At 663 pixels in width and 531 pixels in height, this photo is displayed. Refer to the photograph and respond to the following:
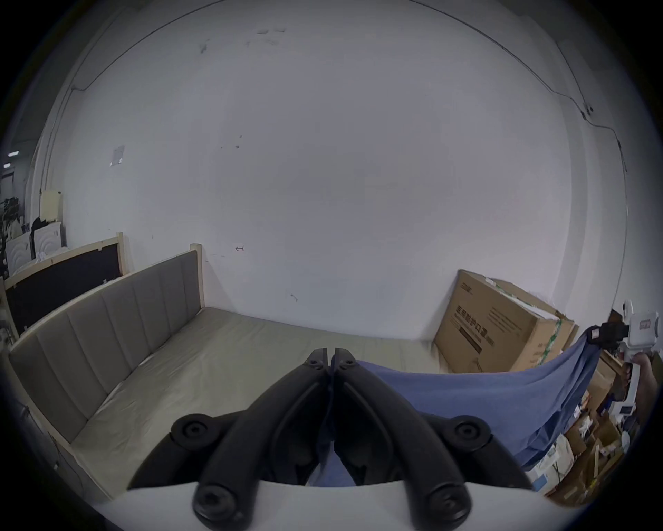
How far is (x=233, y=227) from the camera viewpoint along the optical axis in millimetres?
949

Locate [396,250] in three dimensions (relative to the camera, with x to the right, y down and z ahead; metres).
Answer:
(0.334, -0.083, 0.982)

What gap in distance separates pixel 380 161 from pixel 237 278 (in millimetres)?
985

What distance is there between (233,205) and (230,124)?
1.530 feet

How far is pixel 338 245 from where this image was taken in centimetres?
97.7

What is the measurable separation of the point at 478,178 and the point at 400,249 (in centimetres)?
65.7

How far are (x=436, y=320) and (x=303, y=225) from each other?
97.7 centimetres

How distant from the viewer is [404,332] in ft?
3.652

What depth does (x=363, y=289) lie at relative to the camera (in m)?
1.039

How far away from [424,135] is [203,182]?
122.0cm

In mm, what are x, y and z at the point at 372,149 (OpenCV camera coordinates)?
(202, -578, 844)

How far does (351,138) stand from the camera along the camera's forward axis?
83.0 cm

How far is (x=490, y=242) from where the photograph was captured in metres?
0.947

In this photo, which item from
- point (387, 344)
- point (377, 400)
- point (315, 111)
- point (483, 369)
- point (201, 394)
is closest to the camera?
point (377, 400)

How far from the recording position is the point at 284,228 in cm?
95.4

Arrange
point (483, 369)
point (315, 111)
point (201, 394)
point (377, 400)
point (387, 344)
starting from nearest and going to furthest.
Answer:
point (377, 400) → point (201, 394) → point (483, 369) → point (315, 111) → point (387, 344)

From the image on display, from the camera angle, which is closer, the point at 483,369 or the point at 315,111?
the point at 483,369

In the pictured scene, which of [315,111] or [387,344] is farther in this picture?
[387,344]

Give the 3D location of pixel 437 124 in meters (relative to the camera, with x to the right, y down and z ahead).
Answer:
(0.577, -0.775, 0.782)

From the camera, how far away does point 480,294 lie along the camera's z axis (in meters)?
0.802

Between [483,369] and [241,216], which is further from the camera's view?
[241,216]

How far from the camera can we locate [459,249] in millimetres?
971

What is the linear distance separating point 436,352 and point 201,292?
1.463 metres
